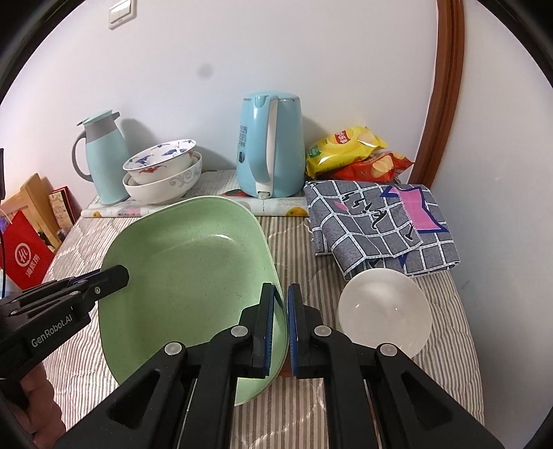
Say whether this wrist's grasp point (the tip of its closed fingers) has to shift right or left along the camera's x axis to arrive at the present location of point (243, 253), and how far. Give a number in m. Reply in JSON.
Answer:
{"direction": "left", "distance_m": 0.029}

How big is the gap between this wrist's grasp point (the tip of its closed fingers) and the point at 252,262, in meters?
0.035

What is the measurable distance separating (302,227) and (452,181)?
16.75 inches

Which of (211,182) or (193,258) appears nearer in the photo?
(193,258)

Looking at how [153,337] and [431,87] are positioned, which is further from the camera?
[431,87]

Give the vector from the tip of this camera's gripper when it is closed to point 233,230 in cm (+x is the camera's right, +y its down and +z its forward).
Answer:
(-3.7, -4.0, 3.0)

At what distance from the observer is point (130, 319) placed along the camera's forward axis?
5.19 inches

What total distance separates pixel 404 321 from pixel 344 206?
0.671 feet

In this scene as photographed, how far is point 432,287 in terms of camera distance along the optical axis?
287mm

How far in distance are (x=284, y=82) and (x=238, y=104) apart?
0.394 ft

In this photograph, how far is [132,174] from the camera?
0.350 m

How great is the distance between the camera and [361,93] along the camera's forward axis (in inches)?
15.69

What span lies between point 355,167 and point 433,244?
21.5 cm

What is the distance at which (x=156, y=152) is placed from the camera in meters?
0.454

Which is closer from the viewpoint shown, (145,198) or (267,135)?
(267,135)

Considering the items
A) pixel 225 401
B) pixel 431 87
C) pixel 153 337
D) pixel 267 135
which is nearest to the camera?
pixel 225 401

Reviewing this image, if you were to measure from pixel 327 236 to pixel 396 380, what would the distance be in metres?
0.260

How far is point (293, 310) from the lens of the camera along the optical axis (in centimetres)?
9.4

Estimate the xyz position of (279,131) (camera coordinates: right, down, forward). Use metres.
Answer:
(-0.002, -0.180, 0.339)

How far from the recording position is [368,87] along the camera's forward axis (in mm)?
385

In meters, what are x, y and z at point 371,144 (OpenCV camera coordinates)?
(0.186, -0.186, 0.380)

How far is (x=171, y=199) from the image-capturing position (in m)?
0.399

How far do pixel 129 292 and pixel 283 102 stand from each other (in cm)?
34.8

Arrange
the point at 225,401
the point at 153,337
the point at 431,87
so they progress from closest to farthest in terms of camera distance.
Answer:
the point at 225,401
the point at 153,337
the point at 431,87

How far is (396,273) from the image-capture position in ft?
0.797

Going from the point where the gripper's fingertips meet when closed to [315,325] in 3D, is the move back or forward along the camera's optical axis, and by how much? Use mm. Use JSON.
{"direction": "back", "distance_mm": 46}

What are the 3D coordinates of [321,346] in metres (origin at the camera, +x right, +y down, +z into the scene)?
(0.015, 0.042, 0.071)
